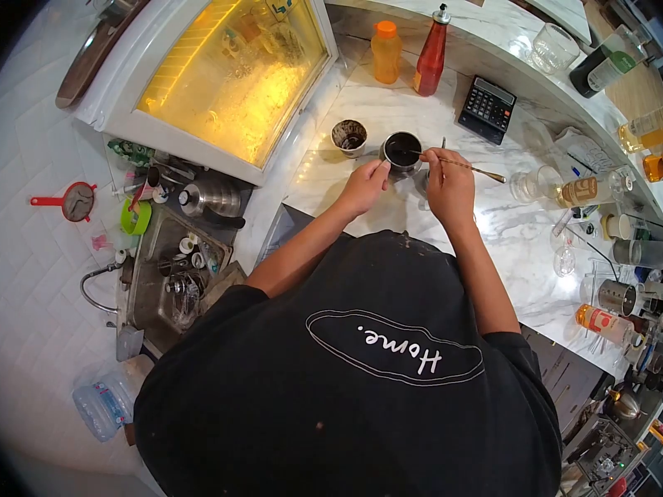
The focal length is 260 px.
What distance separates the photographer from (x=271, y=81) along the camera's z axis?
42.5 cm

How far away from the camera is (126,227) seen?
67.9 cm

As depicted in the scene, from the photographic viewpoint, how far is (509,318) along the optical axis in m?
0.320

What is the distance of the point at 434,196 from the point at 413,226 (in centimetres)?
23.9

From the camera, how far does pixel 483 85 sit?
0.480 metres

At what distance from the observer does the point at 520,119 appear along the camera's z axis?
0.510 metres

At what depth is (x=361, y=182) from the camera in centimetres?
44.0

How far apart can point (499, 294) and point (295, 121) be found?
1.939ft

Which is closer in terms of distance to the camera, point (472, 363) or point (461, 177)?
point (472, 363)

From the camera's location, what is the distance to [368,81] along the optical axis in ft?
1.920

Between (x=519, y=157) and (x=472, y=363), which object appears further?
(x=519, y=157)

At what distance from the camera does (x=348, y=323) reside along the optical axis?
0.210 metres

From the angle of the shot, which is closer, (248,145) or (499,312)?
(499,312)

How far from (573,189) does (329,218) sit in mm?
612

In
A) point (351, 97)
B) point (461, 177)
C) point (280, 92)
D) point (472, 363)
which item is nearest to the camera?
point (472, 363)

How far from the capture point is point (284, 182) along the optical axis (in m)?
0.632

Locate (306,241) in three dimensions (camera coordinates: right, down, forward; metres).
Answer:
(-0.042, -0.011, 0.428)

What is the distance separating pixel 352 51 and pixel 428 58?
28.5cm

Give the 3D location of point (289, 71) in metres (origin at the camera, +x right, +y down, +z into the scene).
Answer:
(-0.098, -0.392, 0.461)

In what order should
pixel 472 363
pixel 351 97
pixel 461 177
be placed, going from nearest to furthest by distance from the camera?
pixel 472 363, pixel 461 177, pixel 351 97

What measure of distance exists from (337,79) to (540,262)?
0.744m

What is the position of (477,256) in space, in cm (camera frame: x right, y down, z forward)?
(21.9, 1.0, 33.8)

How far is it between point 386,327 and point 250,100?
487 millimetres
